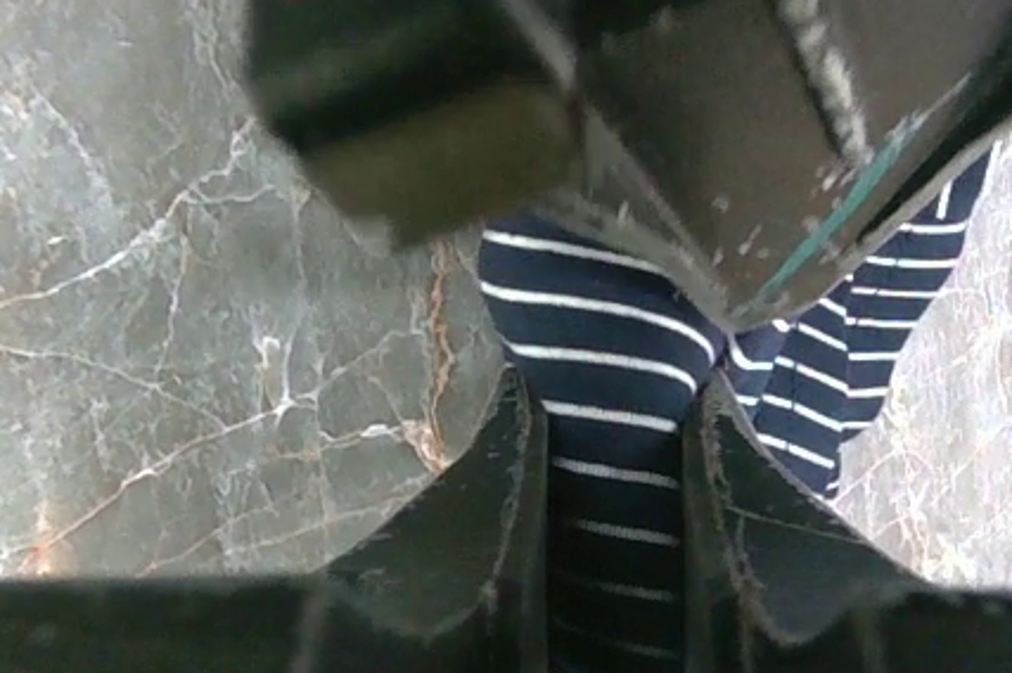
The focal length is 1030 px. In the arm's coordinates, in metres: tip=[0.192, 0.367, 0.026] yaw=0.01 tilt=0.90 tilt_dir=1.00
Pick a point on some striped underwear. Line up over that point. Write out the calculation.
Striped underwear: at (615, 351)
Spot straight below the gripper: (559, 361)
Error right in the picture ≈ -0.016 m (measured in the arm's xy plane; from this camera angle, the point appears right of the landing spot)
Error up in the picture ≈ 0.012 m
Picture right, in the arm's axes = (cos(yaw), sin(yaw)) = (cos(0.01), sin(0.01)) = (1.000, 0.010)
Picture up, in the arm's axes = (-sin(yaw), cos(yaw)) = (-0.010, 1.000)
Move = error right * picture right + error up * picture up = -0.016 * (1.000, 0.010) + 0.012 * (-0.010, 1.000) = (-0.016, 0.012) m
Goal = tip + move = (0.192, 0.367) + (-0.016, 0.012) = (0.176, 0.379) m
Length of the move = sqrt((-0.016)^2 + 0.012^2) = 0.02000 m
Already lined up (within 0.02 m)? 0.02000 >= 0.02, so no
